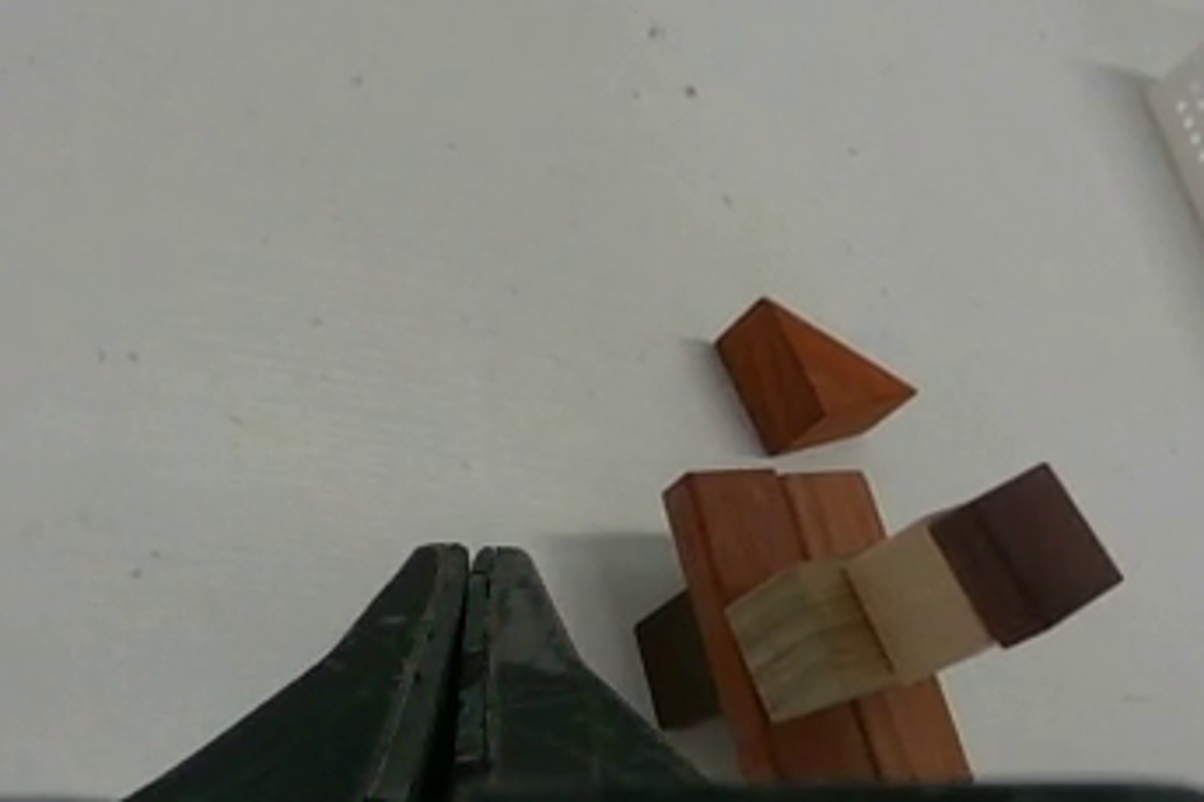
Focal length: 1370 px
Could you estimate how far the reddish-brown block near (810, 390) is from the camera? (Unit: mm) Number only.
396

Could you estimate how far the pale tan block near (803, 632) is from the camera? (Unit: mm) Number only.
302

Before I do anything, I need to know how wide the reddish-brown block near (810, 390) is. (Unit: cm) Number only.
5.1

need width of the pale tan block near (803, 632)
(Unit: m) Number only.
0.030

